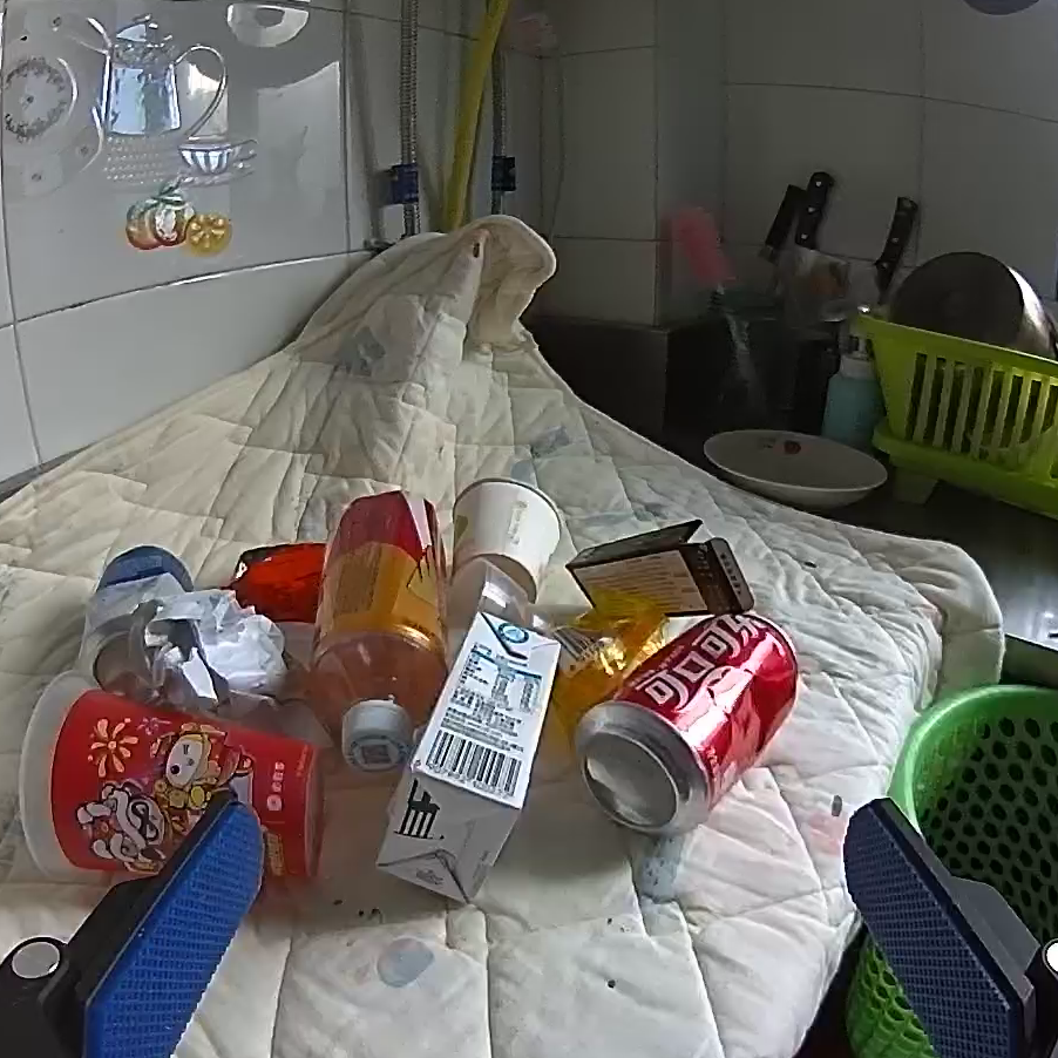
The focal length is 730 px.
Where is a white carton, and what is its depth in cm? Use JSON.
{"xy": [460, 799], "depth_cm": 24.1}
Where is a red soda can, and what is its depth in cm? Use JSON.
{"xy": [707, 704], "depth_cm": 28.2}
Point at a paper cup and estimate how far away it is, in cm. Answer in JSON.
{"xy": [121, 778], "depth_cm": 23.1}
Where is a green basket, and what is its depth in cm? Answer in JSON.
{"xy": [1052, 799], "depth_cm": 45.0}
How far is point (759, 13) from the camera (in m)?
0.732
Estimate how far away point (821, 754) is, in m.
0.342
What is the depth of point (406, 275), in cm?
56.2
